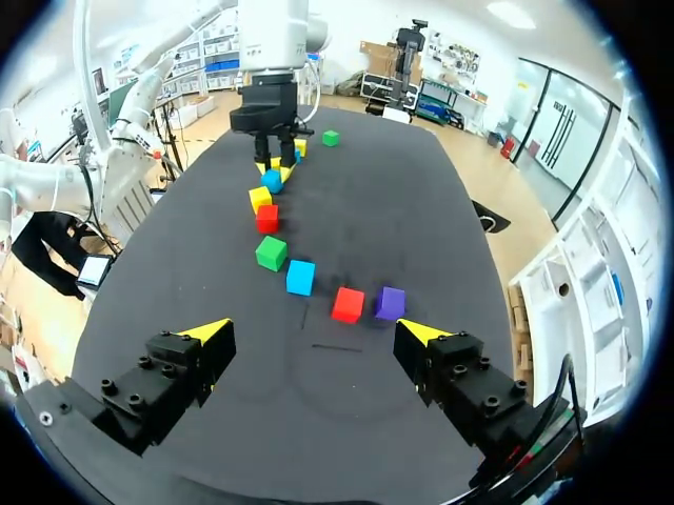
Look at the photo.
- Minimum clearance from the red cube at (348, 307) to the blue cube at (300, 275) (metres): 0.030
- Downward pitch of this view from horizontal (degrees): 53
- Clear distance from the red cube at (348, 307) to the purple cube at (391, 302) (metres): 0.019
